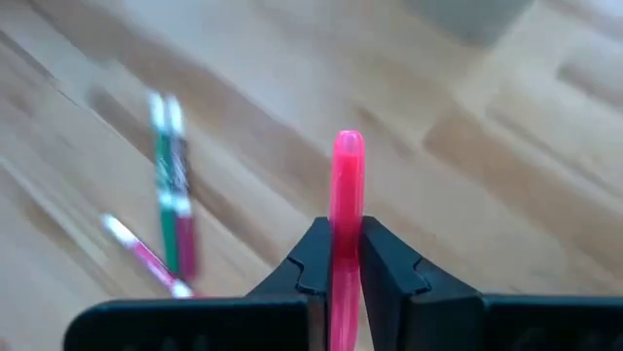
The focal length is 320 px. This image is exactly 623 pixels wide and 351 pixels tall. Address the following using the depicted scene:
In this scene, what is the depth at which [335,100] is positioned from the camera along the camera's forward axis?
0.778 feet

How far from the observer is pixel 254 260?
227 millimetres

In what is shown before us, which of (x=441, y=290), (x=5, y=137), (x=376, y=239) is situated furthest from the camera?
(x=5, y=137)

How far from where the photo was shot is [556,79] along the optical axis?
8.41 inches

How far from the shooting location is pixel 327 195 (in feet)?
0.744

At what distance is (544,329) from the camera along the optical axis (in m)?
0.035

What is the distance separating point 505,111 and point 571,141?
4.5cm

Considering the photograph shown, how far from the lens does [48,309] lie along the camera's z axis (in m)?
0.247

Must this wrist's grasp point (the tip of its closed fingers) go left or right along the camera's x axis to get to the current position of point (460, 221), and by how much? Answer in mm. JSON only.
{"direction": "right", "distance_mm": 84}

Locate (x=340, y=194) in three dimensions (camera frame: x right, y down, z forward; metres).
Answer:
(0.007, 0.006, 0.094)

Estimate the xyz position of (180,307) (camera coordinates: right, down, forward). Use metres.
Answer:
(-0.015, 0.015, 0.035)

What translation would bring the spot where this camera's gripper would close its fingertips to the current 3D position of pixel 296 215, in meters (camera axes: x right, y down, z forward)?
(-0.026, 0.011, 0.119)

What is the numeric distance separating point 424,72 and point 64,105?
12.04 inches

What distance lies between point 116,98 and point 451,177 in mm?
277

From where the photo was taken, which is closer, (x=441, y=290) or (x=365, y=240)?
(x=441, y=290)

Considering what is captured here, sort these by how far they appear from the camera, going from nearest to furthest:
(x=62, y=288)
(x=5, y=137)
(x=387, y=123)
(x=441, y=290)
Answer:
(x=441, y=290) → (x=387, y=123) → (x=62, y=288) → (x=5, y=137)

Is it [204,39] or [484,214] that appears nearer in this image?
[484,214]

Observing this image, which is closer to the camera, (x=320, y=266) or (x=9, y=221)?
(x=320, y=266)

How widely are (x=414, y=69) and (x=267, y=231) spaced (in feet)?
0.523

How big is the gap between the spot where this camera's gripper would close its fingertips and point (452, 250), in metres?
0.129

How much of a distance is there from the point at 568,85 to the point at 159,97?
306 mm

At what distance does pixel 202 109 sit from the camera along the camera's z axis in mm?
254

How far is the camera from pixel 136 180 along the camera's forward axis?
0.253 metres

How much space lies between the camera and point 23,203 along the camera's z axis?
0.267 metres

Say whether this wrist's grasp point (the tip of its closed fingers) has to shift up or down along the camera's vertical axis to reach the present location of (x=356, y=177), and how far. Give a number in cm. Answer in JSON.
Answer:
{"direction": "up", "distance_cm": 1.8}

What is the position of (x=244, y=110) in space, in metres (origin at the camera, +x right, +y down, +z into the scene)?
(-0.057, -0.051, 0.248)

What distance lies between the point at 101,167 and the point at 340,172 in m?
0.250
